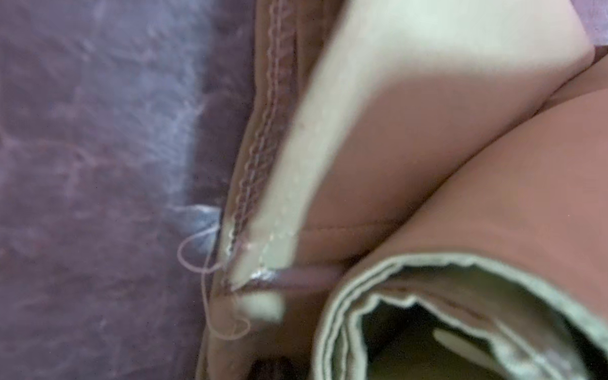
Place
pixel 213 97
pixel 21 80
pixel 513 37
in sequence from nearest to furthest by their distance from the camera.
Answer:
pixel 21 80 < pixel 213 97 < pixel 513 37

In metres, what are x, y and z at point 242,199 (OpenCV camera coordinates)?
(-0.014, 0.002, 0.073)

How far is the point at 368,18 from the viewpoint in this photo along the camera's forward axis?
66mm

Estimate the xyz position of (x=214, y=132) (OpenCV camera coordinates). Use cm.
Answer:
(-1.8, -1.1, 6.6)

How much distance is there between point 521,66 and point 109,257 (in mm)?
119

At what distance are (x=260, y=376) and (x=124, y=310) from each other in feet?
0.124

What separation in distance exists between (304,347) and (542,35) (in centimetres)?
11.0

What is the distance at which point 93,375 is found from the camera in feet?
0.209

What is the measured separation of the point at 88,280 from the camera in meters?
0.058

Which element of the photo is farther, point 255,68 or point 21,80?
point 255,68

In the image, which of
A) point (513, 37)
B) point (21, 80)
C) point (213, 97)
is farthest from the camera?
point (513, 37)

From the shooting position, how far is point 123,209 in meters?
0.058

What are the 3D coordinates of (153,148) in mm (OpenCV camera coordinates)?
(-27, -7, 59)

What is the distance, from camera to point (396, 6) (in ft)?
0.223

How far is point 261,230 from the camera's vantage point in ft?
0.246

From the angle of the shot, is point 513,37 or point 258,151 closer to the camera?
point 258,151

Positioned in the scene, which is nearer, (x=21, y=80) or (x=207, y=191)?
(x=21, y=80)

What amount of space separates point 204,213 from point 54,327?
0.032 metres

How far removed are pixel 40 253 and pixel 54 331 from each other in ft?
0.048

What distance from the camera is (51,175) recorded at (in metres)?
0.049

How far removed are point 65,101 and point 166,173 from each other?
0.020 m

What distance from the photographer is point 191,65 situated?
0.194 ft

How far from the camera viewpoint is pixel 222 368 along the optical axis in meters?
0.083
